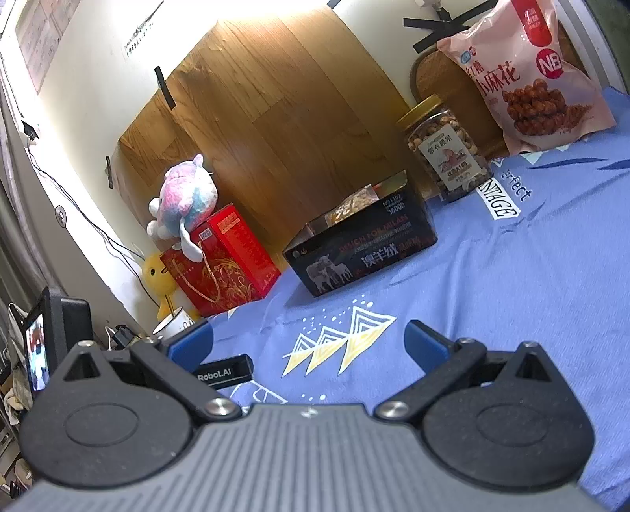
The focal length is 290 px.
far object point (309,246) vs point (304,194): Point (304,194).
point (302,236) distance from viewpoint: 18.6 in.
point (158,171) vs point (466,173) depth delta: 12.1 in.
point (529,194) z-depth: 10.1 in.
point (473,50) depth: 11.0 in.
